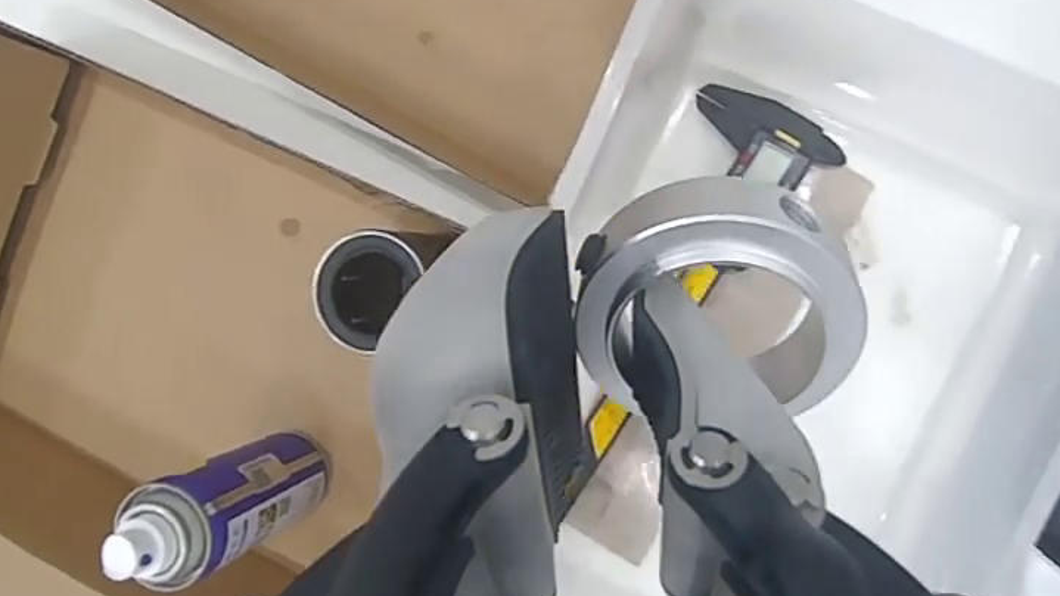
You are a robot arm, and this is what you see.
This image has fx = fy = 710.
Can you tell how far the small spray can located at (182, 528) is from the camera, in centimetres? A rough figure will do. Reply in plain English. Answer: From where the picture was taken, the small spray can located at (182, 528) is about 27 centimetres away.
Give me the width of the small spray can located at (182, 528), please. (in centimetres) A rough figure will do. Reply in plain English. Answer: To fit around the small spray can located at (182, 528), the fingers should spread 4 centimetres.
